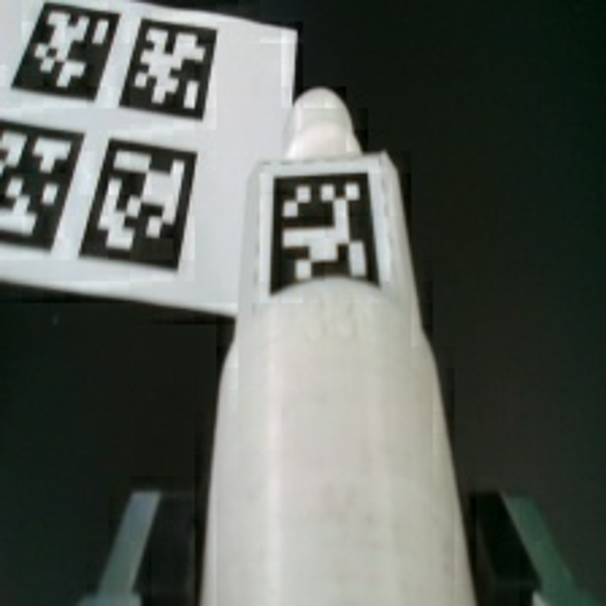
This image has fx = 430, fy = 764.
| the point at <106, 228> depth (from camera) (millimeters) | 207 |
| sensor-to-point at <171, 463> distance (millimeters) | 172 |
| the point at <518, 271> to the point at <22, 390> straight line (millimeters) | 228 |
| the point at <22, 390> z distance from camera (millimeters) | 178 |
| closer: the point at <518, 271> or the point at <518, 474> | point at <518, 474> |
| the point at <198, 320> z distance from camera (millimeters) | 194 |
| the point at <234, 274> depth value (millimeters) | 203 |
